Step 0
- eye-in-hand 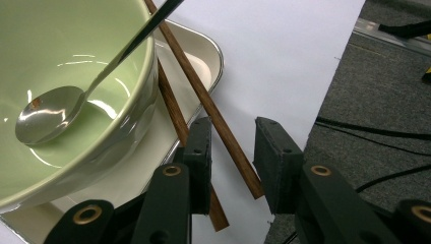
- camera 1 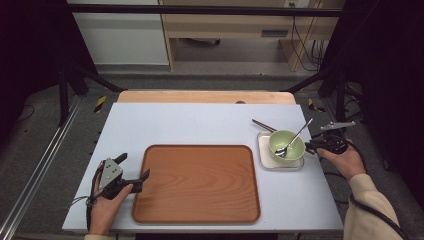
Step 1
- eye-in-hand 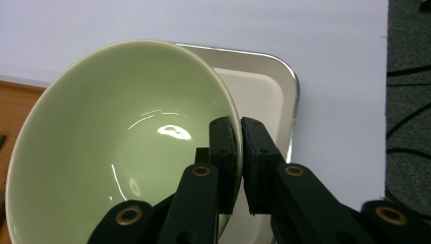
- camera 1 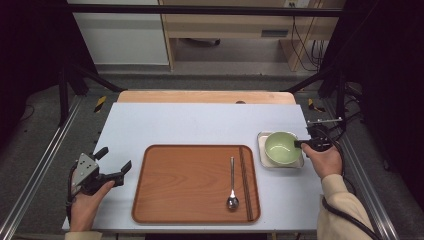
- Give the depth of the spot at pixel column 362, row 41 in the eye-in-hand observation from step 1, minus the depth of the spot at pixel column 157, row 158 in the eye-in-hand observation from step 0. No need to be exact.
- 0.04m.
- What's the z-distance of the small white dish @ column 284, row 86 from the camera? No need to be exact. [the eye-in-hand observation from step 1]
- 0.17m.
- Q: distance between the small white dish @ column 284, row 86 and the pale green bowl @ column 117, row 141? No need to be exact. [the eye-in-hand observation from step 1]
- 0.13m.
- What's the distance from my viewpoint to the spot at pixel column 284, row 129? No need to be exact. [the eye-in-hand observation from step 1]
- 0.16m.
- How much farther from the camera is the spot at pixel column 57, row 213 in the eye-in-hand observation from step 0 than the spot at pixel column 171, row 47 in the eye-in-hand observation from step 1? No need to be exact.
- 0.02m.
